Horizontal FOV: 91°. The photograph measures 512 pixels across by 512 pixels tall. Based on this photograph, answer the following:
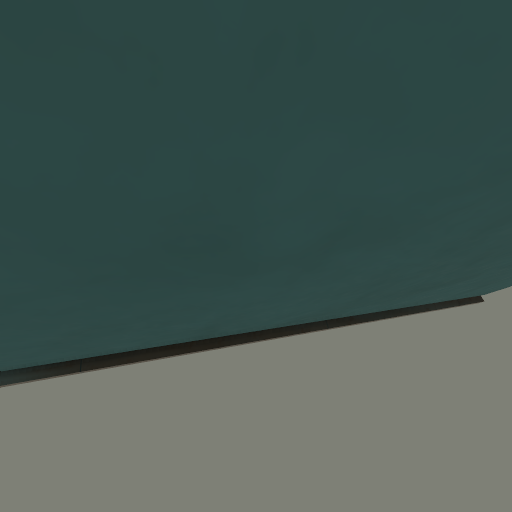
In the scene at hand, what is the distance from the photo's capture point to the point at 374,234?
20.03 inches

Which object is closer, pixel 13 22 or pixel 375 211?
pixel 13 22

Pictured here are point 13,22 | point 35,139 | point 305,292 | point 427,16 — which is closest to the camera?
point 13,22

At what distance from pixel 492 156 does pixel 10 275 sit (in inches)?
28.21

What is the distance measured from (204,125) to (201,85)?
0.034 metres

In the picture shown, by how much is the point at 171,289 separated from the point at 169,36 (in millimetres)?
462

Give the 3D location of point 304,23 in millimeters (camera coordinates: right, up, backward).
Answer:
(33, 158, -170)

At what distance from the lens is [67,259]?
0.364 metres

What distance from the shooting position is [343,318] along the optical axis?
149.9 cm

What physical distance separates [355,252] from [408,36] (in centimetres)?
43.3

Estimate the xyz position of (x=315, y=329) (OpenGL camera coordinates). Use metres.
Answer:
(0.334, -0.413, -1.406)

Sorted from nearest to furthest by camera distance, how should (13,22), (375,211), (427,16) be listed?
(13,22) < (427,16) < (375,211)

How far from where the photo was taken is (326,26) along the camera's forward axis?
17.5 centimetres

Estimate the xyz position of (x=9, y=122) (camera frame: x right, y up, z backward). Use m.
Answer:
(-0.185, 0.100, -0.188)

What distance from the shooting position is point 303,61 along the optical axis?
0.192 meters

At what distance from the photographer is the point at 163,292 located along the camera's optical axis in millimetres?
556

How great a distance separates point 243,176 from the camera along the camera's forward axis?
0.943 ft

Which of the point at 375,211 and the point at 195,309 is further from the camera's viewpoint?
the point at 195,309

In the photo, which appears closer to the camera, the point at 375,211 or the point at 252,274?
the point at 375,211

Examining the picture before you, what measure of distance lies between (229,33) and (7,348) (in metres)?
0.938

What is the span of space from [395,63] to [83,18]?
0.226m

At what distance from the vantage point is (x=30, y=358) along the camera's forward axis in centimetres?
84.2

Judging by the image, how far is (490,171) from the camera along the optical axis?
386 mm
